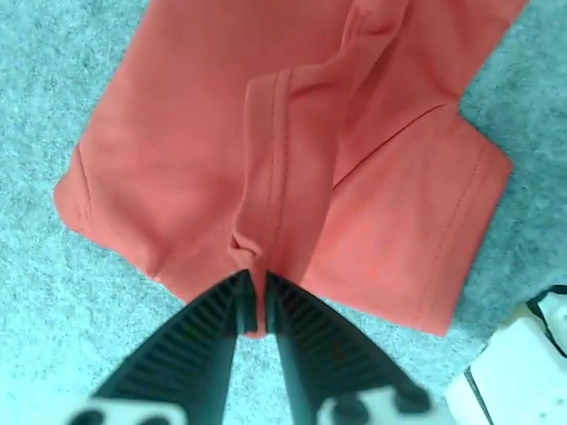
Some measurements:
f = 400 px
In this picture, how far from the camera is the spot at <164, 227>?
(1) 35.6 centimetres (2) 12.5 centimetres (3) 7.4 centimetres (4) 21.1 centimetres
4
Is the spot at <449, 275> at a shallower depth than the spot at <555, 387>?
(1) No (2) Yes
1
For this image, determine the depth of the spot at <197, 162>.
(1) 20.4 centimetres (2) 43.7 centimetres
1
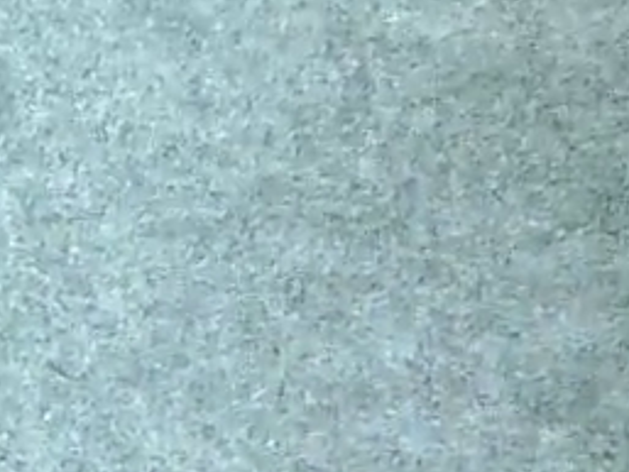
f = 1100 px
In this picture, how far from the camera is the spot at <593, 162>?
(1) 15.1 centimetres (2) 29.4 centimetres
2
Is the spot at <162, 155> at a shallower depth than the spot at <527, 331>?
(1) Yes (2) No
2
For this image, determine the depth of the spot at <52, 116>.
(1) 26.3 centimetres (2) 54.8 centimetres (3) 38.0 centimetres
3
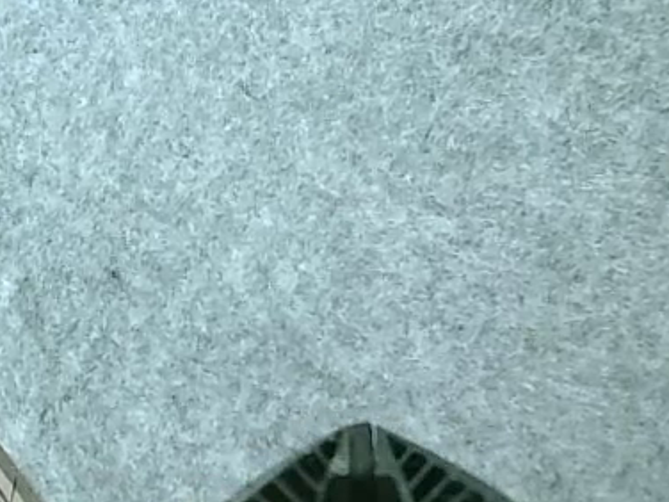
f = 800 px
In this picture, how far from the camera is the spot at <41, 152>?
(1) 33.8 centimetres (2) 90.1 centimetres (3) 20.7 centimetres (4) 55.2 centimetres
1
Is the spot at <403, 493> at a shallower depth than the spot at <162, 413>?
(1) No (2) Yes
2
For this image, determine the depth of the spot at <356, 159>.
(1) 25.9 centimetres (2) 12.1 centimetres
1
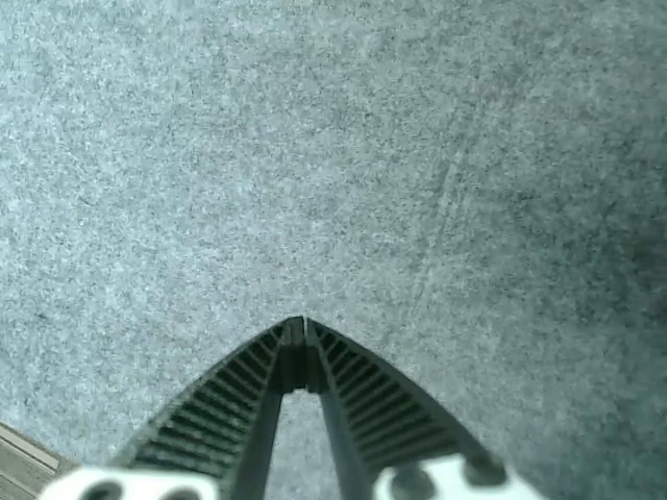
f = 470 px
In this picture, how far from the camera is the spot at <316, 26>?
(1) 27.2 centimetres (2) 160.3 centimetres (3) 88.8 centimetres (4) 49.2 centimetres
1
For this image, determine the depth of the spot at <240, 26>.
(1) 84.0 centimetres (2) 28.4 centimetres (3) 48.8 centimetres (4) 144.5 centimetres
2
